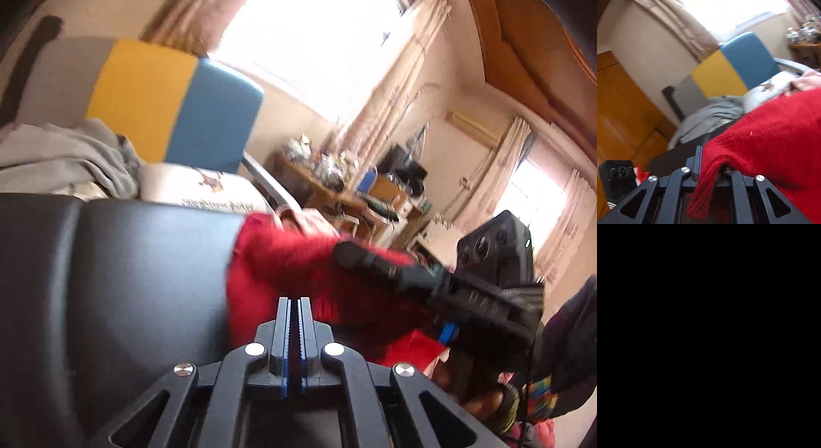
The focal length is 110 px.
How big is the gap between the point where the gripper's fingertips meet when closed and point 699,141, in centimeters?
47.2

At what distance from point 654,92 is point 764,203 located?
1.653 metres

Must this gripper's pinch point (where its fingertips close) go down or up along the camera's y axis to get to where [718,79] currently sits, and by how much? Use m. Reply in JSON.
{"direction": "up", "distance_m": 0.341}

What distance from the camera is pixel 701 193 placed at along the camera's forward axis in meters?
0.063

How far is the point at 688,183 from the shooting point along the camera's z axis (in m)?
0.066

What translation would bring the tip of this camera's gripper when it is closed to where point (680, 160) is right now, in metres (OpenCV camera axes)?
(-0.153, 0.223, 0.416)

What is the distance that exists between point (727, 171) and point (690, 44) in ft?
3.802

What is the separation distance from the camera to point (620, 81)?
117.5cm

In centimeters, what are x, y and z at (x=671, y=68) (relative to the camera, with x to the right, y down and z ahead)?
(-46.0, -56.2, 121.7)

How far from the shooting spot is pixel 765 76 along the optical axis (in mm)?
790

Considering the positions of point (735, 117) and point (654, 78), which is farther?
point (654, 78)

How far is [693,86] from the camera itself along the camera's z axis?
1045mm

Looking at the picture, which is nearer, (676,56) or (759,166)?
(759,166)

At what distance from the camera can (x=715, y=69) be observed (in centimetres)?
91.8

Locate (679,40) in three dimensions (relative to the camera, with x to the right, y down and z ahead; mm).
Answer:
(-328, -854, 1028)

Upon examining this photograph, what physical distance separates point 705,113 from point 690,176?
84.1 centimetres

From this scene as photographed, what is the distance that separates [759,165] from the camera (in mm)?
99

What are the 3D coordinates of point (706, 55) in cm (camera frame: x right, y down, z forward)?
(-2.3, -58.8, 98.7)

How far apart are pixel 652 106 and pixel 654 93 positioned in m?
0.232

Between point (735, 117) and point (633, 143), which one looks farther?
point (633, 143)

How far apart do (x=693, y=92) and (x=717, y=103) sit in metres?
0.306

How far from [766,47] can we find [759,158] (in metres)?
1.261

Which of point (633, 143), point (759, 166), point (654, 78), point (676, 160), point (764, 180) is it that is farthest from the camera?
point (654, 78)

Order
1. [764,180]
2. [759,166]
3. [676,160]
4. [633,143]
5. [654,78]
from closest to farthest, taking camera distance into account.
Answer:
[764,180], [759,166], [676,160], [633,143], [654,78]

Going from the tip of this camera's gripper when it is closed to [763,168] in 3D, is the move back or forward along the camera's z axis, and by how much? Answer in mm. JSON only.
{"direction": "back", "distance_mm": 29}

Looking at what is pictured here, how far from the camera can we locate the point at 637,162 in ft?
3.028

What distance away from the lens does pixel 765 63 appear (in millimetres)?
756
